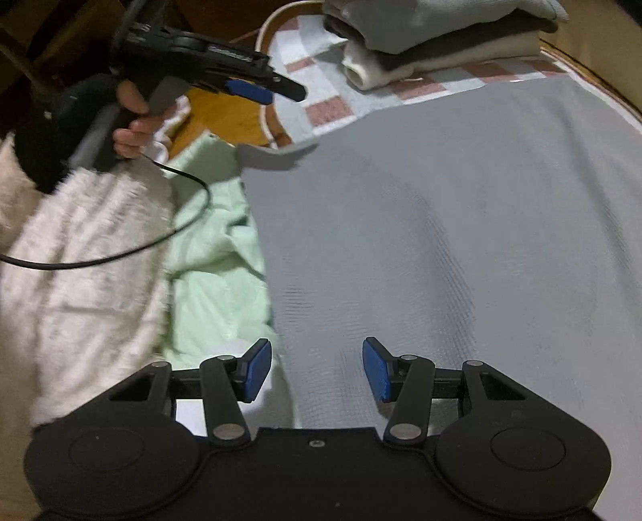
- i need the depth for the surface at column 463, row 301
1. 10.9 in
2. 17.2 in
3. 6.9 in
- 3
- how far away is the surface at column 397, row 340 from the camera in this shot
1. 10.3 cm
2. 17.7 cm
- 2
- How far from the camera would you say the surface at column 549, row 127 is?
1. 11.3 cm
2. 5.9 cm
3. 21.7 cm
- 3
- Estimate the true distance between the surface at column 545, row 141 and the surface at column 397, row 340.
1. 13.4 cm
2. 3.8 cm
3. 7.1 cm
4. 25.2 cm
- 4
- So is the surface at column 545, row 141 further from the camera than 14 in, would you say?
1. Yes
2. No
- 2
